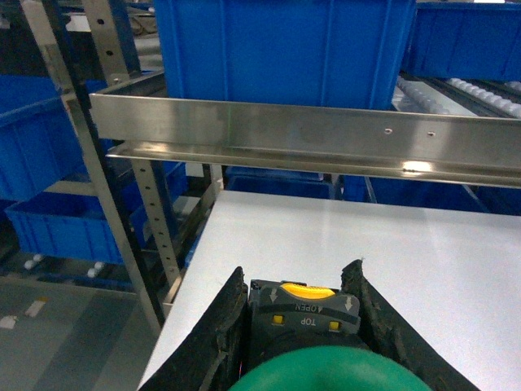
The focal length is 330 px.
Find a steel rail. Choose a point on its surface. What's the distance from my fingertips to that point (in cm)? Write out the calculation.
Where the fingertips would meet: pixel (295, 276), depth ≈ 10.1 cm
Steel rail: pixel (309, 134), depth ≈ 48.8 cm
Forward = object depth - fingertip depth = 48.8 - 10.1 = 38.7 cm
Right of the fingertips ≈ 5.6 cm
Down from the fingertips ≈ -12.4 cm
Distance = sqrt(forward^2 + right^2 + down^2) = sqrt(38.7^2 + 5.6^2 + (-12.4)^2) = 41.0 cm
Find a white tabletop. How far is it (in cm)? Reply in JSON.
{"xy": [342, 236], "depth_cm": 51.2}
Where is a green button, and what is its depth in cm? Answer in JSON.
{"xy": [313, 369], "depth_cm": 5.9}
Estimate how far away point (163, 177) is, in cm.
80.1
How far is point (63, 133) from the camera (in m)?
0.697
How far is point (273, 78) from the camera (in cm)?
46.1
